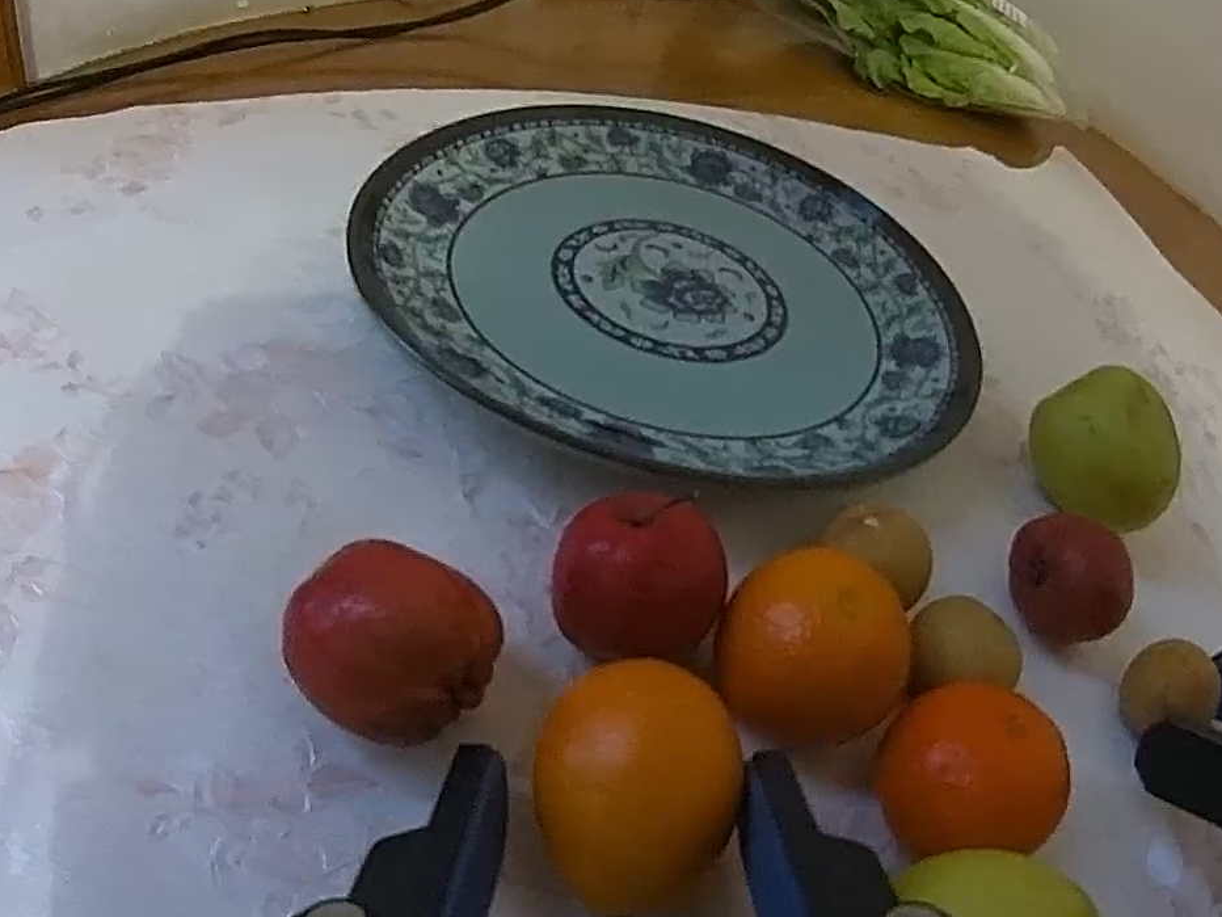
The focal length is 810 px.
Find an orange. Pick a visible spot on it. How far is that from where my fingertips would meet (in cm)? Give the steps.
Where the fingertips would meet: pixel (613, 775), depth: about 13.1 cm
Orange: pixel (812, 653), depth: about 12.6 cm
Ahead = object depth - fingertip depth = 12.6 - 13.1 = -0.5 cm
Right of the fingertips: about 3.2 cm
Down from the fingertips: about -2.1 cm
Distance = sqrt(ahead^2 + right^2 + down^2) = sqrt((-0.5)^2 + 3.2^2 + (-2.1)^2) = 3.9 cm
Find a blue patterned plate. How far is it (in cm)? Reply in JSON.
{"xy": [658, 293], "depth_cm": 21.2}
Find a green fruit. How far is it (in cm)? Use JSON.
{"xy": [1103, 441], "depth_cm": 17.6}
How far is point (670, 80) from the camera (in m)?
0.350
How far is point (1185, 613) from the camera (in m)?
0.191
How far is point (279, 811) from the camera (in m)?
0.120
